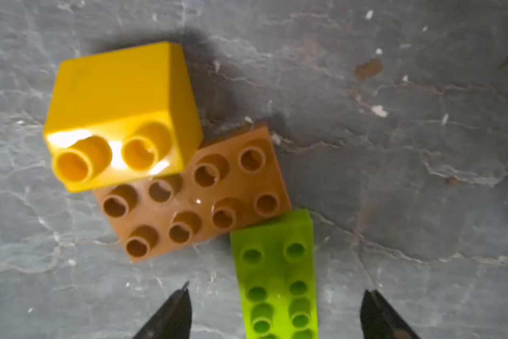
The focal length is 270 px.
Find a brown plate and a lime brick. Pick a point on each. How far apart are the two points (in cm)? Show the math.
Brown plate: pixel (194, 196), depth ≈ 9.2 cm
Lime brick: pixel (278, 282), depth ≈ 10.5 cm
Gap in the image plane ≈ 4.4 cm
Depth gap = 10.5 − 9.2 = 1.3 cm
Straight-line distance = √(gap in the image plane² + depth gap²) = √(4.4² + 1.3²) = 4.6 cm
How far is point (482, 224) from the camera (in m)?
0.120
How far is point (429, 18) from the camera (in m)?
0.092
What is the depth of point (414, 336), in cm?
7.4
